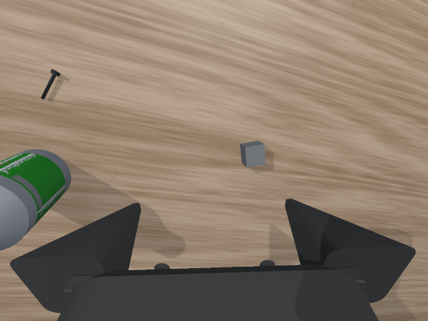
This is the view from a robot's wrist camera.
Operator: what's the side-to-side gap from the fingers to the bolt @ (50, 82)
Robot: left 14 centimeters
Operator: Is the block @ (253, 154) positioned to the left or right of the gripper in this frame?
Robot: right
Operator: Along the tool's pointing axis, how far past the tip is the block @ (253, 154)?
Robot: about 12 centimeters
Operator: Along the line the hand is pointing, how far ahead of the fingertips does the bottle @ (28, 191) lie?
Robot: about 4 centimeters
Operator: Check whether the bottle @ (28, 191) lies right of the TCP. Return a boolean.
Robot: false
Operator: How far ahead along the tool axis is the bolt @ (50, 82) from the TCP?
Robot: about 12 centimeters
